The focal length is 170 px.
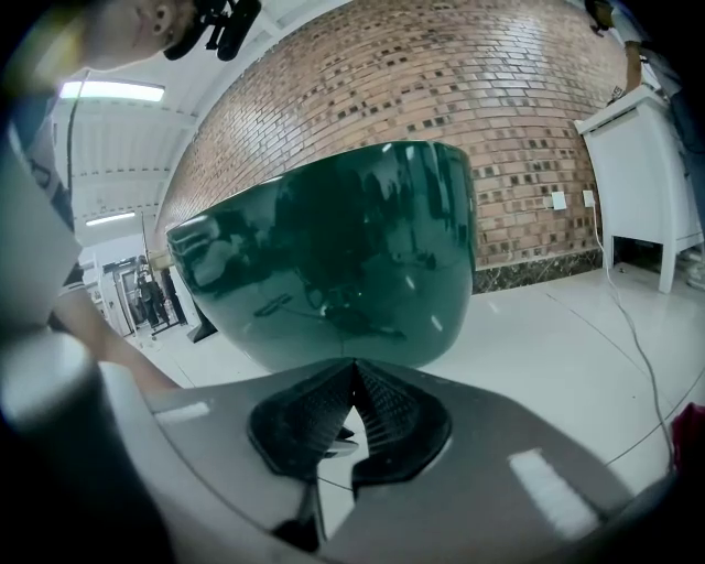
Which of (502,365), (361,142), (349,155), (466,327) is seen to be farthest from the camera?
(361,142)

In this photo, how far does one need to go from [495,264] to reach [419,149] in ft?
2.37

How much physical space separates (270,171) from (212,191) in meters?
0.92

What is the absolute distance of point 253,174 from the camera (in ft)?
3.30

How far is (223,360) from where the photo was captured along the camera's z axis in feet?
2.26

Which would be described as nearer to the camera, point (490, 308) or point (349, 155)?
point (349, 155)

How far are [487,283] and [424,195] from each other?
683mm

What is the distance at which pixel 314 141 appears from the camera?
31.25 inches

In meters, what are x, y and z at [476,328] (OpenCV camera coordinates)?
(0.404, 0.173, 0.480)

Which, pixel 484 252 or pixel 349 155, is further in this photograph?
pixel 484 252

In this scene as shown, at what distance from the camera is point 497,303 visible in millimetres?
570

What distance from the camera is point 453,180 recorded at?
253 millimetres

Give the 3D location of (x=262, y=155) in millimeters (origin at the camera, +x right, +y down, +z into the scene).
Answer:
(-666, -865, 937)

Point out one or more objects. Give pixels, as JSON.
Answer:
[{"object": "brick wall", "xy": [441, 100]}]

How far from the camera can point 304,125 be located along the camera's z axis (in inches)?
30.69

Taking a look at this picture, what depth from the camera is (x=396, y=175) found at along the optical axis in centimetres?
23.3

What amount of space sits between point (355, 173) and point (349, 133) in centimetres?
77.8

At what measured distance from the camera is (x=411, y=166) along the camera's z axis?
229 mm
